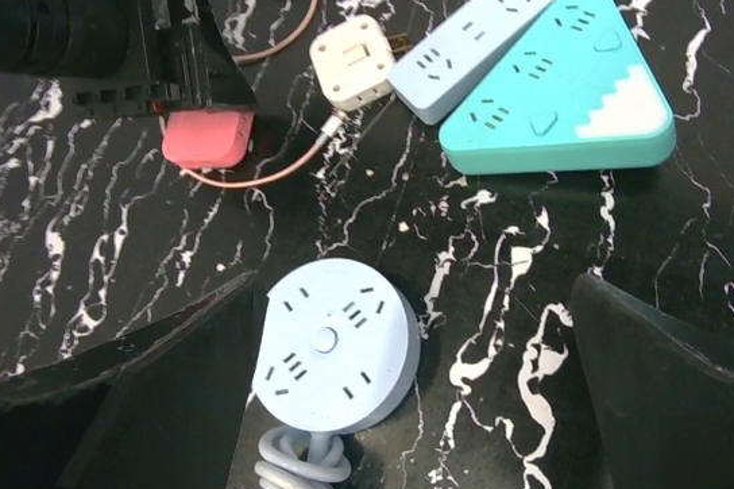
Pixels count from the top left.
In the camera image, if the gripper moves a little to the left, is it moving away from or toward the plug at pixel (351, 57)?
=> Toward
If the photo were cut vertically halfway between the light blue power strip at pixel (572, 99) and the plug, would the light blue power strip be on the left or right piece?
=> Right
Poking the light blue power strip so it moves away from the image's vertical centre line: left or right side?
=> Left
